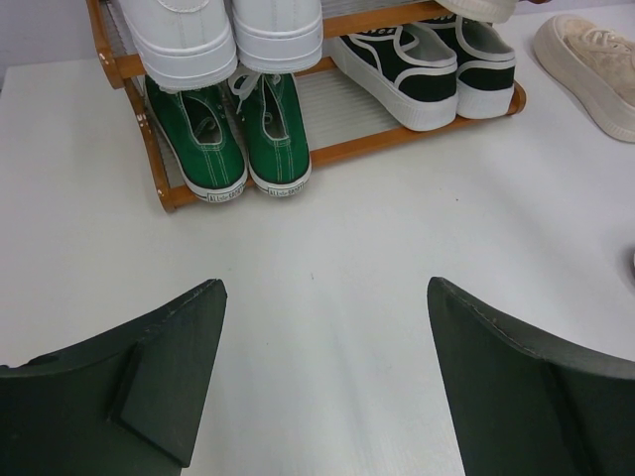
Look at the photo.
To push the white sneaker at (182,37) off the farther of the photo's left and right edges, which side of it do I poke, left or right?
A) left
B) right
A
Relative to the gripper in the camera image, which side does the white sneaker occupy, right or left?
A) left
B) right
A
Splitting the image down the middle, would the left piece hold more or less of the white shoe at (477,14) than the right piece?
A) less
B) more
A
To keep the white shoe in the shot while discarding one half, left or right, which half goes?
A) right
B) left
B
